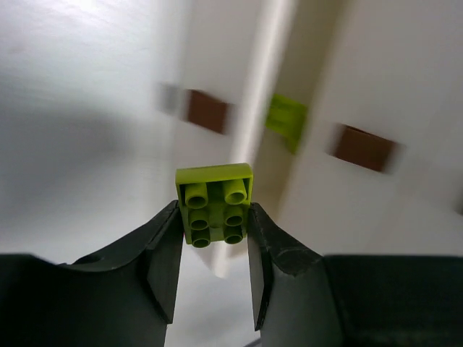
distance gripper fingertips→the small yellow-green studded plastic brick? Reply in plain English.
I estimate 23 millimetres.
